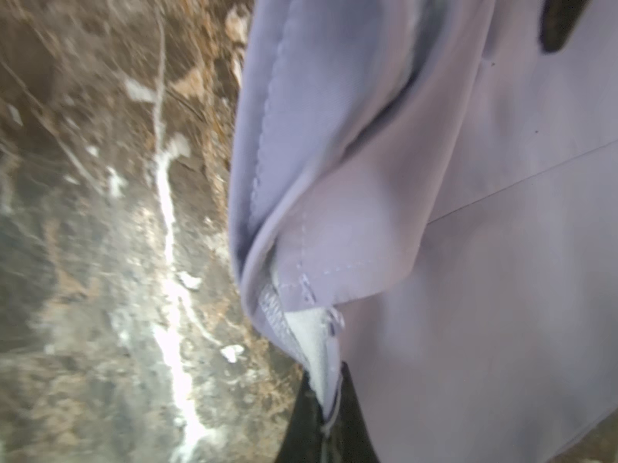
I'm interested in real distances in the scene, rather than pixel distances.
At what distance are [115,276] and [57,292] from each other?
25 millimetres

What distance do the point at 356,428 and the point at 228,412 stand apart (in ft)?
0.31

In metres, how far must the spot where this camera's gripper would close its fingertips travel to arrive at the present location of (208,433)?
0.08

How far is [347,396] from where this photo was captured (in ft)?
0.25

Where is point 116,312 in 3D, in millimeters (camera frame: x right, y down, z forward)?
(-90, 36, 128)

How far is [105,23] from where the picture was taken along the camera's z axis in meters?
0.13

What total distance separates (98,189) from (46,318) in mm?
60

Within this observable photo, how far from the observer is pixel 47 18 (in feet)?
0.41

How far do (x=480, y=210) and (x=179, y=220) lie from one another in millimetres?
151

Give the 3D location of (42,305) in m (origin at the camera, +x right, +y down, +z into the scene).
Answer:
(-0.121, 0.031, 0.126)

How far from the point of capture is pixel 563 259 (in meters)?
0.14

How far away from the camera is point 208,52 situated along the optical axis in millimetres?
129

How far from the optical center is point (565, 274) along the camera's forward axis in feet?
0.45

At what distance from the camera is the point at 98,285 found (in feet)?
0.42

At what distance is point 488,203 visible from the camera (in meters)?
0.13

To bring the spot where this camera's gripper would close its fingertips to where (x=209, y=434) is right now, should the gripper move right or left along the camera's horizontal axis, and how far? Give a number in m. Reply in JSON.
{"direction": "left", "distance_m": 0.056}

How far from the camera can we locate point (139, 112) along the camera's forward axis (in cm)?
12.7

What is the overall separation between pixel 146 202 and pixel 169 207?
0.01m

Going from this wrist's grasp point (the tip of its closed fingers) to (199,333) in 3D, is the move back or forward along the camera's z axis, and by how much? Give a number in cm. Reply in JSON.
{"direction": "forward", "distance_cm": 3.6}

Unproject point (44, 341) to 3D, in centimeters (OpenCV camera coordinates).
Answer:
(-12.0, 4.7, 12.7)

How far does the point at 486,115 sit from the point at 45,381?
0.789 ft

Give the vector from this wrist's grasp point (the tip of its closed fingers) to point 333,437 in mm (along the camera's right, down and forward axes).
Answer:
(0, -1, -29)
